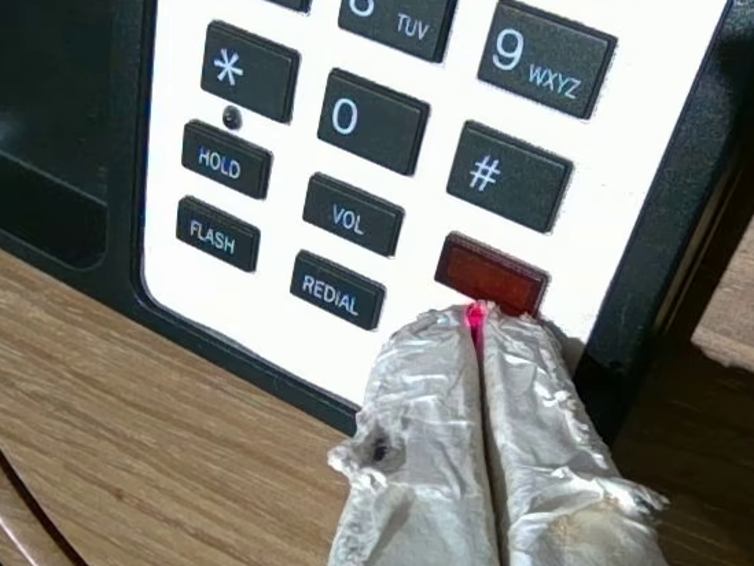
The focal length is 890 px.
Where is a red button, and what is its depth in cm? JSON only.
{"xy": [493, 278], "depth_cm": 12.3}
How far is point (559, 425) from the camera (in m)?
0.10
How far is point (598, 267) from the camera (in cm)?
11.7
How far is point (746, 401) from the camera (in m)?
0.14
